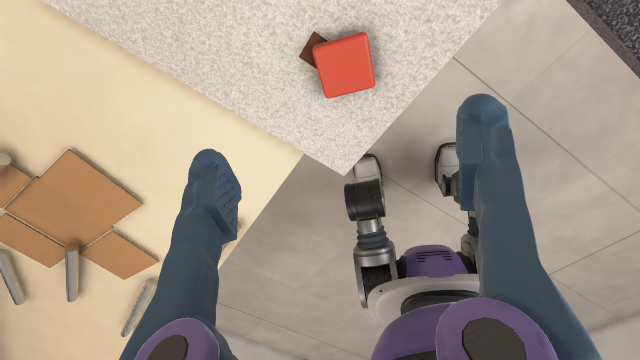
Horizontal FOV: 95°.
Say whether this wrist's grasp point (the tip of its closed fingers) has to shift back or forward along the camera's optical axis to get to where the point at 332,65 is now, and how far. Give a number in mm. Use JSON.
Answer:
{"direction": "forward", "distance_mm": 120}

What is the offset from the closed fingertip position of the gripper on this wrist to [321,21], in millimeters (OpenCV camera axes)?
(-6, -120, 114)

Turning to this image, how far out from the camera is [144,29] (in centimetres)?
26.3

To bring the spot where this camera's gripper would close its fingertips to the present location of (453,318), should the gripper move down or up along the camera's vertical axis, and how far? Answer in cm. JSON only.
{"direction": "down", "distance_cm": 3.9}

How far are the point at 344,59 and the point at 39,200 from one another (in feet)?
1.614

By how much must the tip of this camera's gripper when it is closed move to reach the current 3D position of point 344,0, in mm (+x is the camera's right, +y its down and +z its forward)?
(12, -131, 103)

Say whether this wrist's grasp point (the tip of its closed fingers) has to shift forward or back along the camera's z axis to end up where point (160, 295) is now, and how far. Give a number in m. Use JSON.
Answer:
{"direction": "back", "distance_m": 0.055}

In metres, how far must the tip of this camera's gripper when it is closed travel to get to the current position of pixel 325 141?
0.186

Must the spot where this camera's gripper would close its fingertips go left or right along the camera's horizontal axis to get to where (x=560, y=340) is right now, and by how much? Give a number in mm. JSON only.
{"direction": "right", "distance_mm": 33}

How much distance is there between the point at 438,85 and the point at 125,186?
0.976 m

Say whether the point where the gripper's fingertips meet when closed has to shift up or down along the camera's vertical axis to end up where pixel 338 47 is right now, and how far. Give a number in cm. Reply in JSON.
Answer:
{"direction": "up", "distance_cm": 9.7}

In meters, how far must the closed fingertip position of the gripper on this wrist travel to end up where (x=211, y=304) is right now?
0.080

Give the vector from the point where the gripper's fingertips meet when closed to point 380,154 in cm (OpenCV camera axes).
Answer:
(24.1, -9.1, 107.3)

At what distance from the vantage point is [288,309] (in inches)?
79.27

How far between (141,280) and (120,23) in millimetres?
468

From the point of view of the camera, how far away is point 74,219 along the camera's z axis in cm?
45.6

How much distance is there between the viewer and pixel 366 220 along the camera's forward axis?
2.910ft

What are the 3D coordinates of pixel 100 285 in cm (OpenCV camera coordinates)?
(-43.0, 20.7, 57.7)

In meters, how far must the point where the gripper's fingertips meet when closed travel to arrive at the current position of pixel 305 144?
0.191

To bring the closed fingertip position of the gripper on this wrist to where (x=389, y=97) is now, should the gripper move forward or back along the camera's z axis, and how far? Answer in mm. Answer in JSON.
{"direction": "forward", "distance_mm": 149}
